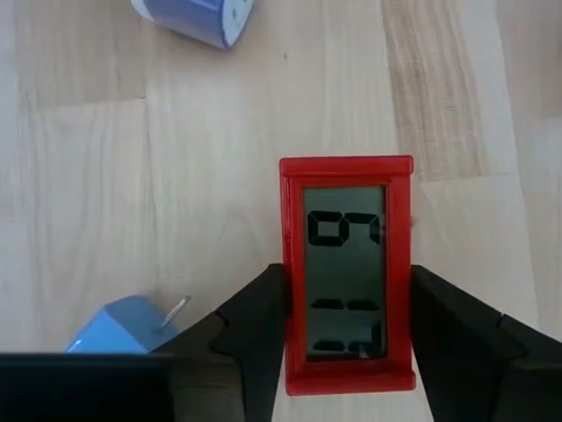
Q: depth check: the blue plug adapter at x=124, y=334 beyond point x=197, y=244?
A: no
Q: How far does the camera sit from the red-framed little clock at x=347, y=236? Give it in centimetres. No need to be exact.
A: around 10 centimetres
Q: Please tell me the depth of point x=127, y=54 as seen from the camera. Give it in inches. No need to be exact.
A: around 6 inches
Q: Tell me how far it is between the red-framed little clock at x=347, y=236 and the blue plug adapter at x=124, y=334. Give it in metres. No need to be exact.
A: around 0.07 metres
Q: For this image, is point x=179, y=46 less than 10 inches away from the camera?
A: yes
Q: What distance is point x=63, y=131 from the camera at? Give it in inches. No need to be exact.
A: around 6 inches
